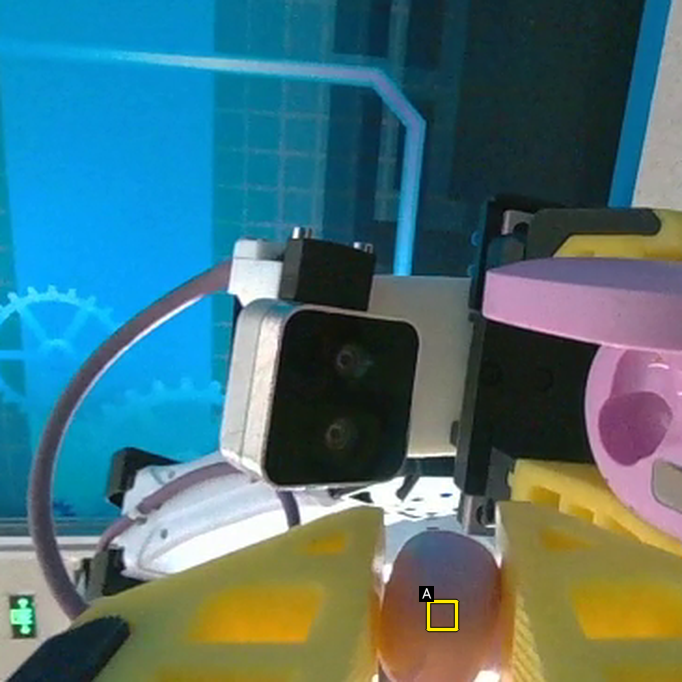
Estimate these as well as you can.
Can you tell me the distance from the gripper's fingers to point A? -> 1.3 cm.
